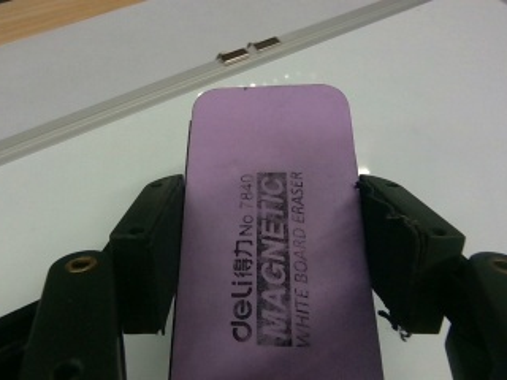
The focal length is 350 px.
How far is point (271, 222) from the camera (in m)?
0.087
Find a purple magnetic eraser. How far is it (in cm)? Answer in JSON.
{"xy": [276, 312], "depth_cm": 7.8}
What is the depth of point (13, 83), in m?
0.240
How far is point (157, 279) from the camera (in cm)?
7.1
